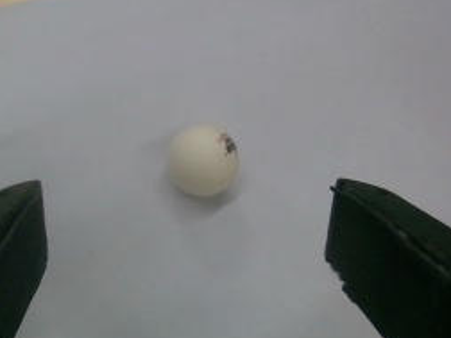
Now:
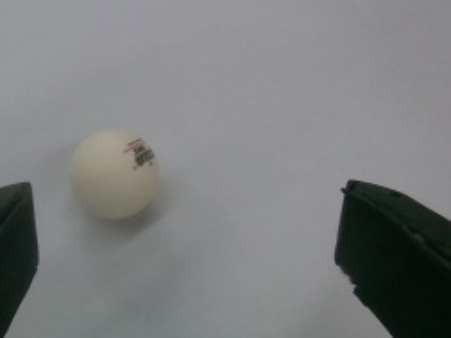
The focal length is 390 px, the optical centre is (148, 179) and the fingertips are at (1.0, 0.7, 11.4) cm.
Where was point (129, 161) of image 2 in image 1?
[222, 149]
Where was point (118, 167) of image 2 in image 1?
[212, 153]
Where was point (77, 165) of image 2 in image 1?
[175, 150]
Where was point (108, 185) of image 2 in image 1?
[204, 166]
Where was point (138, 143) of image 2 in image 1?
[226, 136]
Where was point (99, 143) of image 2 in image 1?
[196, 133]
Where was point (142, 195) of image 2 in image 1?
[226, 178]
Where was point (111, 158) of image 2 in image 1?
[207, 145]
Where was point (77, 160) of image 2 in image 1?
[175, 146]
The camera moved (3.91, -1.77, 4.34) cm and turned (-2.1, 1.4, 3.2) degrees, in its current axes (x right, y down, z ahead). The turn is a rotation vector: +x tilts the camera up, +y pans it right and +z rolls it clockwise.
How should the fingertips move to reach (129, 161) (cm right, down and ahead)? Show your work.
In image 1: (222, 149)
Lens distortion: small
Without the rotation = (222, 149) rotated by (2.1, -1.4, -3.2) degrees = (210, 131)
Shift in x = 210 - 129 = 81 px
Pixels from centre = 210 - 148 = 62 px
Depth = (focal length * move right - pixels from centre * move ahead) / shift = (390 * 3.91 - 62 * 4.34) / 81 = (1524.9 - 269.08) / 81 = 1255.82 / 81 = 15.5 cm
Right of the camera = (x - centre x) * depth / focal length = (129 - 148) * 15.5 / 390 = -0.8 cm
Down from the camera = (y - centre y) * depth / focal length = (161 - 179) * 15.5 / 390 = -0.7 cm
From the fingertips = (right, down, depth) - fingertips = (-0.8, -0.7, 15.5) - (1.0, 0.7, 11.4) = (-1.8, -1.4, 4.1) cm
Would closing now pinch that exact spot? no
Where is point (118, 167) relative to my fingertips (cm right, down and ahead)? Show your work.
In image 1: (212, 153)
Lens distortion: small
Without the rotation = (212, 153) rotated by (2.1, -1.4, -3.2) degrees = (201, 135)
Shift in x = 201 - 118 = 83 px
Pixels from centre = 201 - 148 = 53 px
Depth = (focal length * move right - pixels from centre * move ahead) / shift = (390 * 3.91 - 53 * 4.34) / 83 = (1524.9 - 230.02) / 83 = 1294.88 / 83 = 15.6 cm
Right of the camera = (x - centre x) * depth / focal length = (118 - 148) * 15.6 / 390 = -1.2 cm
Down from the camera = (y - centre y) * depth / focal length = (167 - 179) * 15.6 / 390 = -0.5 cm
From the fingertips = (right, down, depth) - fingertips = (-1.2, -0.5, 15.6) - (1.0, 0.7, 11.4) = (-2.2, -1.2, 4.2) cm
Would closing now pinch that exact spot? no
